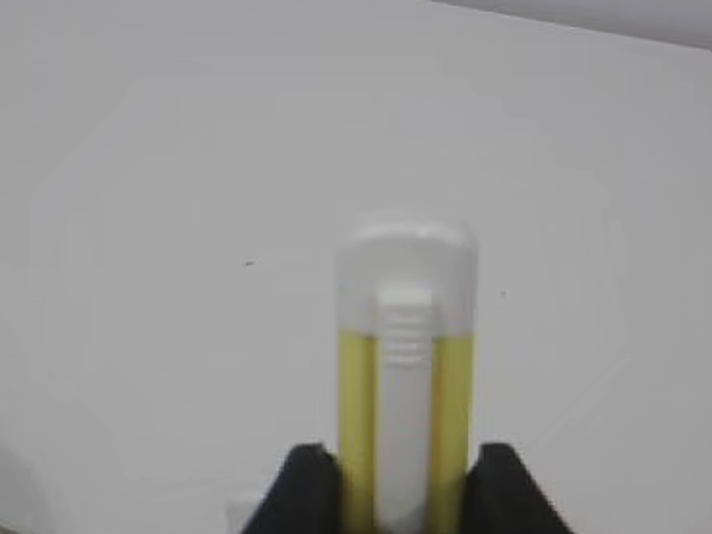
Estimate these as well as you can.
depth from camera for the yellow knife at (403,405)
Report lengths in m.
It's 0.108 m away.

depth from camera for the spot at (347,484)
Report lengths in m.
It's 0.110 m away.

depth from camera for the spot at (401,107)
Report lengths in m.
It's 0.596 m away.

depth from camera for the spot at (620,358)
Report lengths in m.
It's 0.389 m away.

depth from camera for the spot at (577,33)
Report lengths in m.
It's 0.722 m away.

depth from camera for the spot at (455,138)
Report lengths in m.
It's 0.561 m away.

